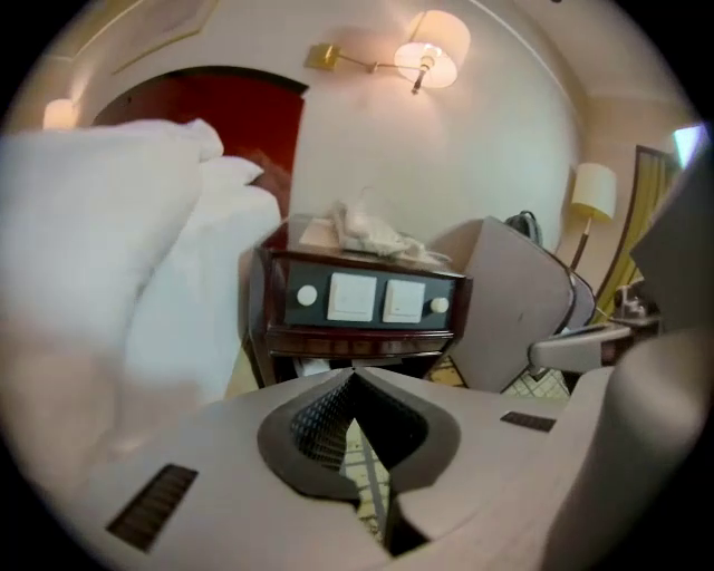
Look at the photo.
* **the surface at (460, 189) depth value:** 27.8 in
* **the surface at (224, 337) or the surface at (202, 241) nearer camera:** the surface at (202, 241)
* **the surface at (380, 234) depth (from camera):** 15.2 in
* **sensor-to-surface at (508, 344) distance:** 19.4 in
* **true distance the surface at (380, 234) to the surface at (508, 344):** 25.0 in
